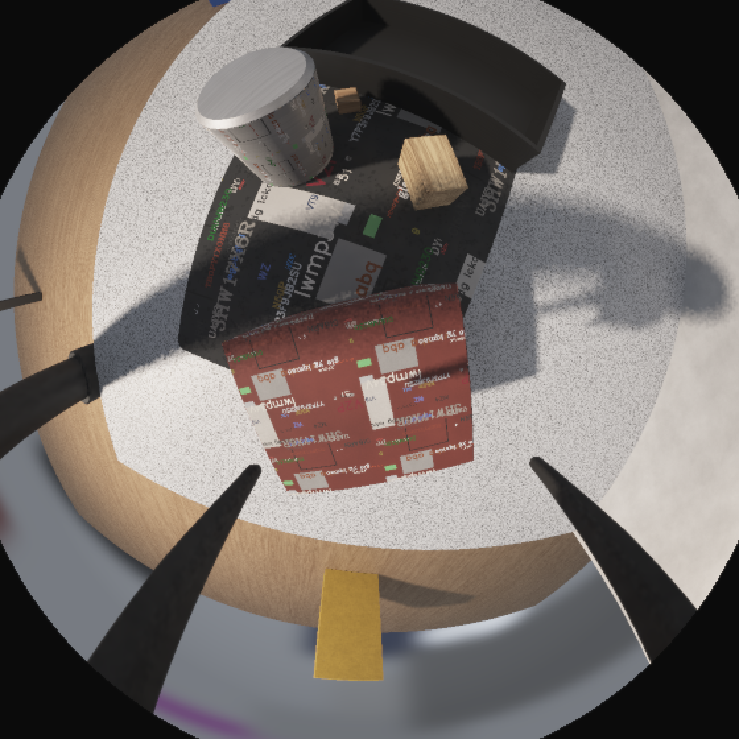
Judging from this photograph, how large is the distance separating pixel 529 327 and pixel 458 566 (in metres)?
2.27

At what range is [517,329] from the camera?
0.22 m

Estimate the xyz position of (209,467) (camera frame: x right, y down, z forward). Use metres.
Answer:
(-0.208, 0.128, 0.266)

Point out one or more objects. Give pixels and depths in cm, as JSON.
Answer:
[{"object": "can", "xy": [273, 124], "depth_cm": 8.3}, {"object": "block", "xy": [430, 172], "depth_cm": 13.4}, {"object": "box", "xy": [359, 388], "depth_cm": 12.7}]

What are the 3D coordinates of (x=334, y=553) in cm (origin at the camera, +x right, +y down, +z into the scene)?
(-24.7, 130.2, 145.1)

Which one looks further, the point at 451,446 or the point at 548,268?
the point at 548,268

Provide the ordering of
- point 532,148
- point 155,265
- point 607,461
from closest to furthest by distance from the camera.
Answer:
1. point 532,148
2. point 155,265
3. point 607,461

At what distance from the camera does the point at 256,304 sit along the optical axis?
0.677ft

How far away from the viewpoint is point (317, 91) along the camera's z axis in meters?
0.08

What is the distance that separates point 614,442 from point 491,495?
0.857 ft

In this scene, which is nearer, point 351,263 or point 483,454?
point 351,263

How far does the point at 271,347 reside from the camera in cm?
11.9

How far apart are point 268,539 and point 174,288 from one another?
183.3 centimetres

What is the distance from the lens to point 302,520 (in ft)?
0.96

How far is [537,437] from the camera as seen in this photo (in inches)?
10.24

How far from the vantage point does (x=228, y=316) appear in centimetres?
20.8

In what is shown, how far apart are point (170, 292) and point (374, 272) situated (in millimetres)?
210

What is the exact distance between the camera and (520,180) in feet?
0.56
